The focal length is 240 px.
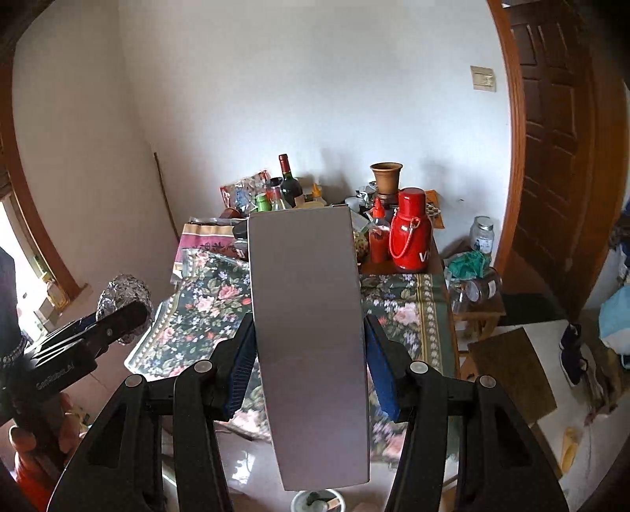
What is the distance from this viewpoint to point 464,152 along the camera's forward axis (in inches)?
23.98

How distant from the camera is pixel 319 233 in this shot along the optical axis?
11.5cm

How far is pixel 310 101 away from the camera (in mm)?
652

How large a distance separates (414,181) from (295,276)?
0.759 m

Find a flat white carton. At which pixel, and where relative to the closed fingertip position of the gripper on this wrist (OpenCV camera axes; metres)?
(309,335), offset (-0.001, -0.002, -0.021)

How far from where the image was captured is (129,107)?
711 millimetres

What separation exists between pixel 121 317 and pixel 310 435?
0.460 ft

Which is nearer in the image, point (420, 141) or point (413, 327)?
point (413, 327)

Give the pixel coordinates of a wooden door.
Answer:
(559, 158)

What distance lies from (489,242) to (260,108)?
0.908 meters

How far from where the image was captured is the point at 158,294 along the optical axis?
990 millimetres

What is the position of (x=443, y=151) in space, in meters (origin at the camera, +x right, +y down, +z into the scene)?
(0.432, -0.348, 0.633)

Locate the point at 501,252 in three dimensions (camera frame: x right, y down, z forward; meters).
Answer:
(0.762, -0.032, 0.735)

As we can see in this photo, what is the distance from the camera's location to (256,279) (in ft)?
0.365

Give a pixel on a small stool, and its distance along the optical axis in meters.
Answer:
(478, 311), 0.659 meters

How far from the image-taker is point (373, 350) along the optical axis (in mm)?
100

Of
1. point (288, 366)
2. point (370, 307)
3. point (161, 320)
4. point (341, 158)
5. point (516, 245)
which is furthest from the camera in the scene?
point (516, 245)

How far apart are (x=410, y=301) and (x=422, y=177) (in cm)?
46.3

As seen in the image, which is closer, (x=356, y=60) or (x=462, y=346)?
(x=356, y=60)

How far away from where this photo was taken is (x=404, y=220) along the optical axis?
1.594 ft
